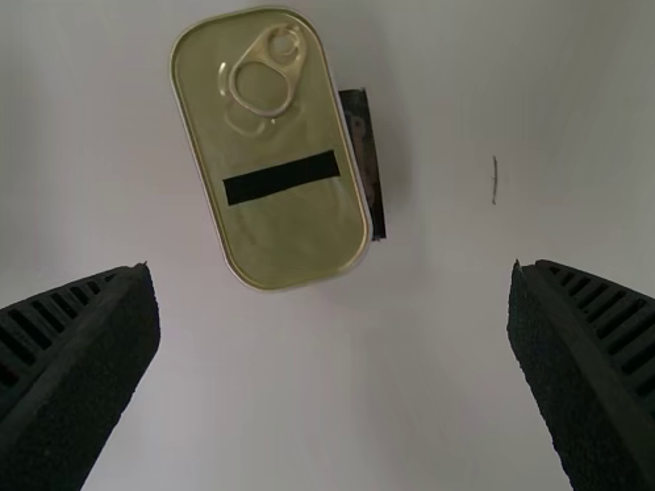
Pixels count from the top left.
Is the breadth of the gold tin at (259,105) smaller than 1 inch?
no
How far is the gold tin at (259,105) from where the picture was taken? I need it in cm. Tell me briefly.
The depth of the gold tin at (259,105) is 18.7 centimeters.
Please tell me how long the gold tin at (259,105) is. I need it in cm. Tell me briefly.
The overall length of the gold tin at (259,105) works out to 9.9 centimeters.
